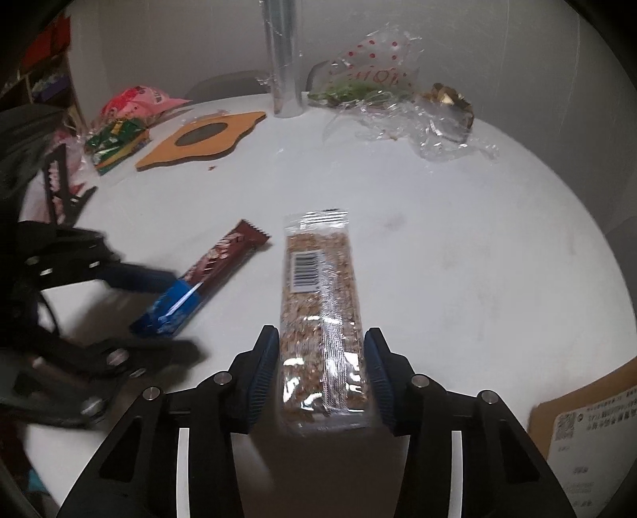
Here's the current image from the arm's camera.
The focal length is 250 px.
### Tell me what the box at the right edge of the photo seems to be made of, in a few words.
Brown cardboard

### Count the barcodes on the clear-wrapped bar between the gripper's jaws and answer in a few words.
Just one

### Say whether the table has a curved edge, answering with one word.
Yes

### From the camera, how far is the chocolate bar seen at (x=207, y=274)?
The chocolate bar seen at (x=207, y=274) sits about 14.6 cm away.

